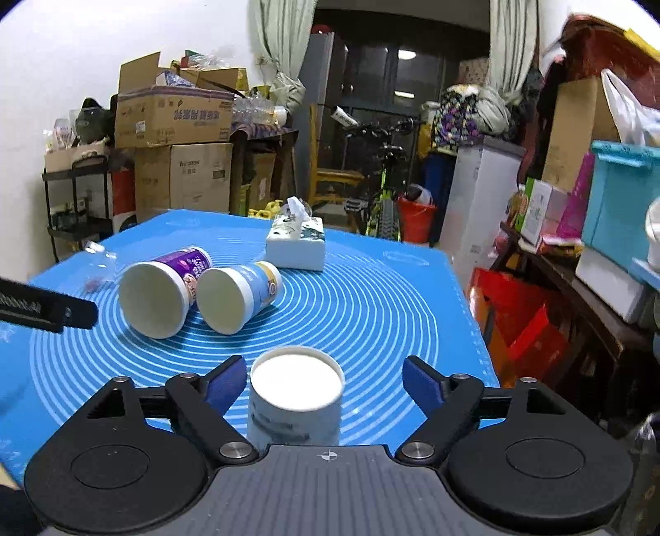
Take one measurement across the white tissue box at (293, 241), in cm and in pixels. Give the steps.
True size ≈ 8.7 cm
Edges: (266, 240), (324, 244)
Size in the image = √((324 - 266)² + (244 - 240)²) = 58 px
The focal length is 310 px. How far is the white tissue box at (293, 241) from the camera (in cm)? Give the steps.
Depth = focal length · true size / size in the image = 310 · 8.7 / 58 = 46.5 cm
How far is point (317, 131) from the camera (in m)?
2.019
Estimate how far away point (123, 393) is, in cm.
7.3
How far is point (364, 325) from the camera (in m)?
0.353
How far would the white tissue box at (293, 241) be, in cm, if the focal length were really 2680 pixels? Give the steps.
Depth = focal length · true size / size in the image = 2680 · 8.7 / 58 = 402.0 cm
